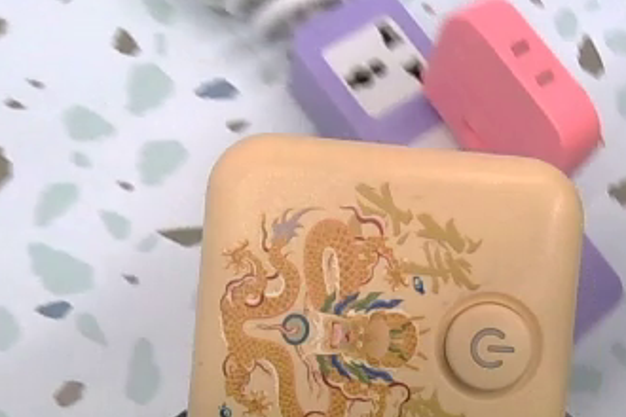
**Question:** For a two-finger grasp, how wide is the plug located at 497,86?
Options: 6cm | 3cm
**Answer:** 6cm

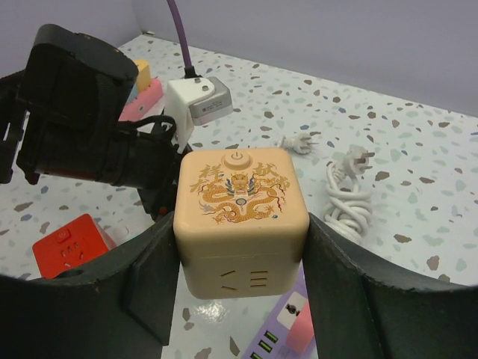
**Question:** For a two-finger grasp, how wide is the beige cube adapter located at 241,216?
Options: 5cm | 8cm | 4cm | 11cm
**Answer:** 5cm

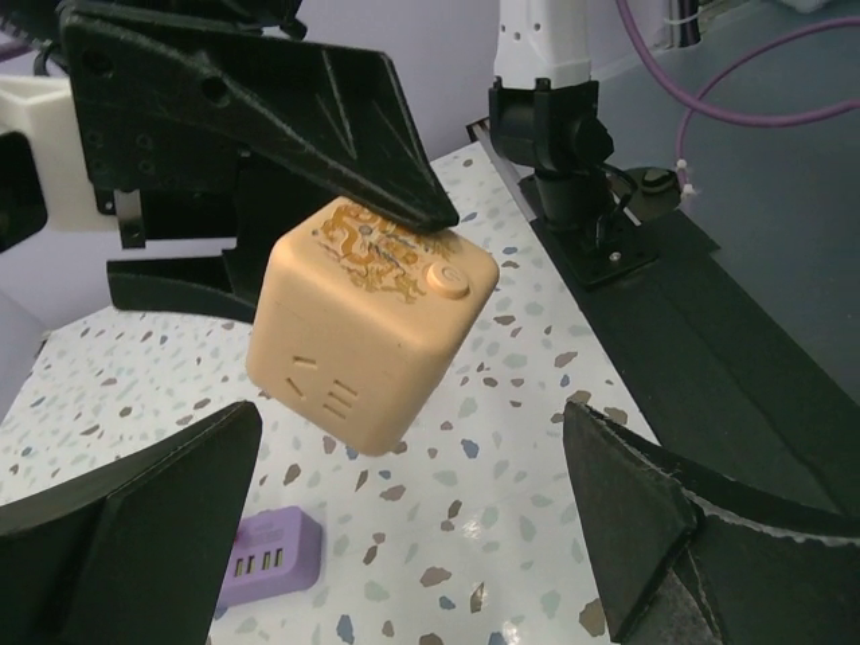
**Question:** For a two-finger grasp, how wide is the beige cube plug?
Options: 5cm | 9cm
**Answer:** 5cm

